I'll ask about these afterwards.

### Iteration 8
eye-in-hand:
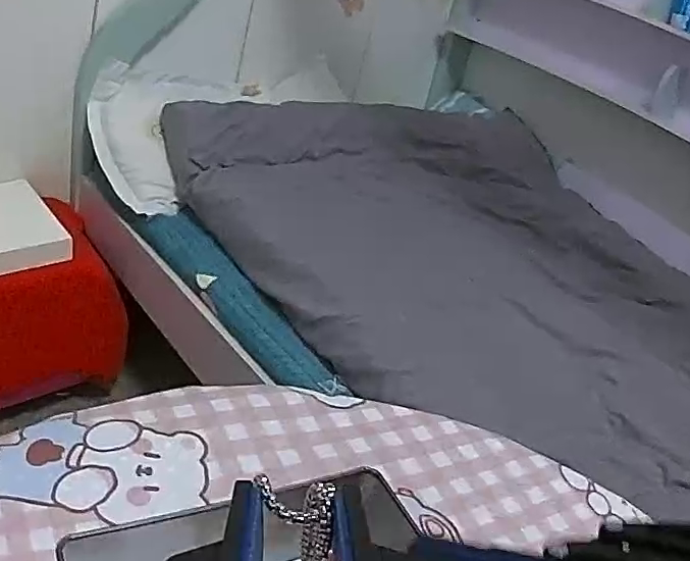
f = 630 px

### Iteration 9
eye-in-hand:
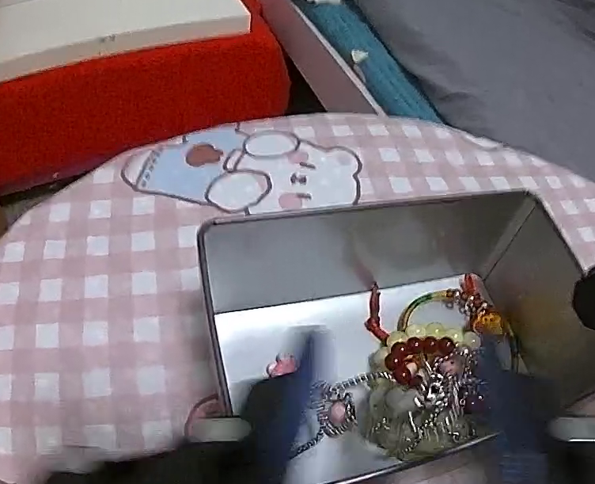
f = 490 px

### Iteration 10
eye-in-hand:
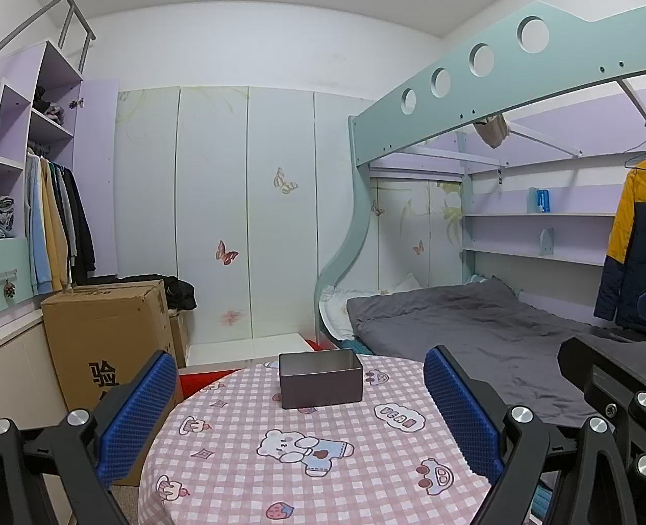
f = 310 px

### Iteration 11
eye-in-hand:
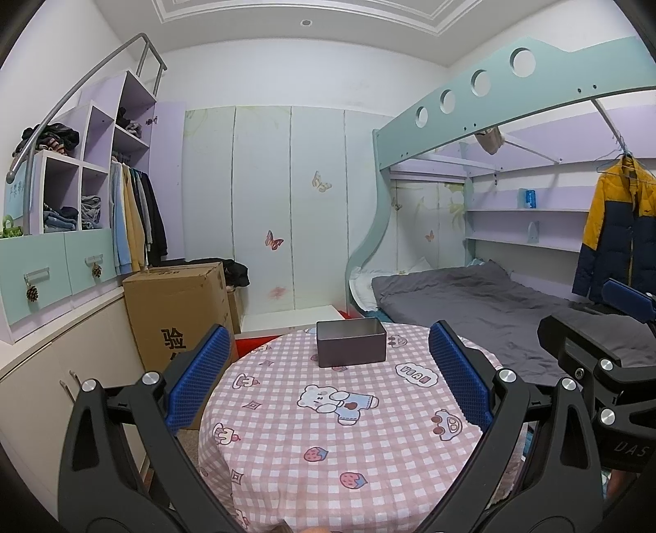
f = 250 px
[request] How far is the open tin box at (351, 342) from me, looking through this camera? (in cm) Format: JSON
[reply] {"estimate_cm": 47.7}
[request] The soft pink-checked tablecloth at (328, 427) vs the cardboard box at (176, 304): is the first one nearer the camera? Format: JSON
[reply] {"estimate": true}
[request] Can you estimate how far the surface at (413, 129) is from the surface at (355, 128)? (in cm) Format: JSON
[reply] {"estimate_cm": 59.0}
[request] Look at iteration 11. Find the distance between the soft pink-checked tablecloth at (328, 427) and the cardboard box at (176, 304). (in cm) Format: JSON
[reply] {"estimate_cm": 84.1}
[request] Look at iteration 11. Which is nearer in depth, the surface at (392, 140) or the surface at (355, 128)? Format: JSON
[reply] {"estimate": "surface at (392, 140)"}
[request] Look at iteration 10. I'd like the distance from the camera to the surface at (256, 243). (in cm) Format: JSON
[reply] {"estimate_cm": 169.0}
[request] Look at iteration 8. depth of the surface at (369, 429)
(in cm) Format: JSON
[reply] {"estimate_cm": 39.0}
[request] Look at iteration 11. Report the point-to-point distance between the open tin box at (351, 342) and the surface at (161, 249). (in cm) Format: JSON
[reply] {"estimate_cm": 136.0}
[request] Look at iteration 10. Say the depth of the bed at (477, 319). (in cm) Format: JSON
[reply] {"estimate_cm": 140.9}
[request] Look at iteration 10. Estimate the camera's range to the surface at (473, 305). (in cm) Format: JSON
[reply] {"estimate_cm": 160.5}
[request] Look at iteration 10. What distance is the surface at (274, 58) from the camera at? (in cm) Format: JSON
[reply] {"estimate_cm": 162.4}
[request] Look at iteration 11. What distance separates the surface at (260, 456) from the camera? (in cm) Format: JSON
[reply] {"estimate_cm": 24.3}
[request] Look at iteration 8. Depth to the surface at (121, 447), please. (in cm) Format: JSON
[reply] {"estimate_cm": 31.9}
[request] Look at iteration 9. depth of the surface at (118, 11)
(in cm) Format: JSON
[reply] {"estimate_cm": 98.0}
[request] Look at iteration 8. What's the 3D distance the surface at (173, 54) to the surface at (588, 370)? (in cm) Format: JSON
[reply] {"estimate_cm": 108.9}
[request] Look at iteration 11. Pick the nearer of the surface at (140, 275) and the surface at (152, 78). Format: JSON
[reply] {"estimate": "surface at (140, 275)"}
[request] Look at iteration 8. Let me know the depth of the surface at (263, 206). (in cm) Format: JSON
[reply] {"estimate_cm": 107.6}
